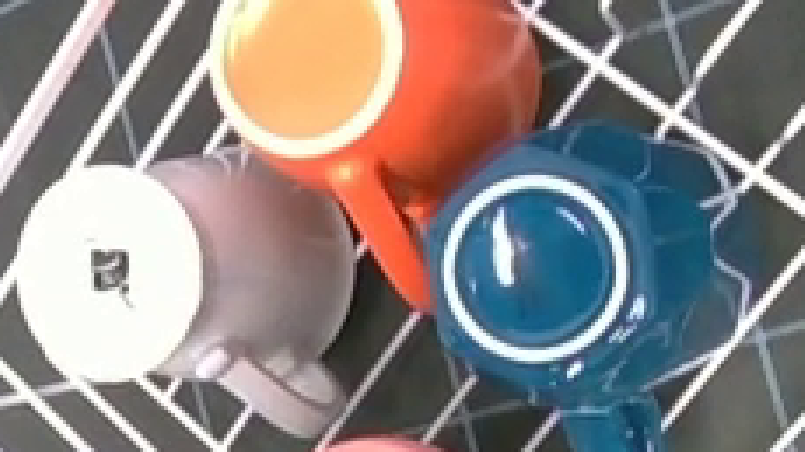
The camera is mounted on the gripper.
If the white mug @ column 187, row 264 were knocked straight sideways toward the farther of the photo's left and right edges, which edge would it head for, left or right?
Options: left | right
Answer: right
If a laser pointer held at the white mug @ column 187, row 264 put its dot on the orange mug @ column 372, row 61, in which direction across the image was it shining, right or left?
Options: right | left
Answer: right
